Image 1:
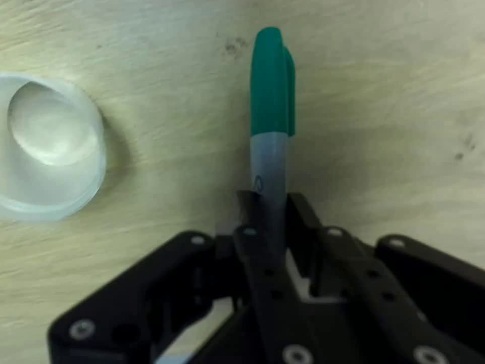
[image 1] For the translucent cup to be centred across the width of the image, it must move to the right.
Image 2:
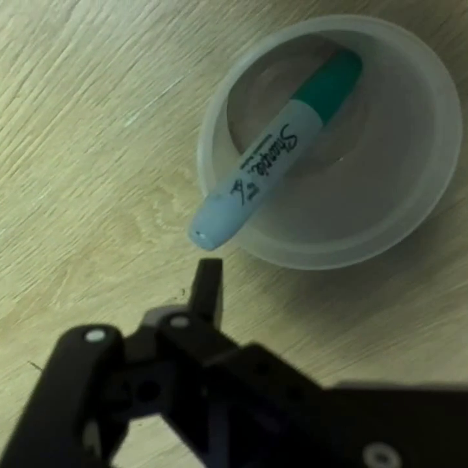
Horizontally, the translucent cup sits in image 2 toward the right.
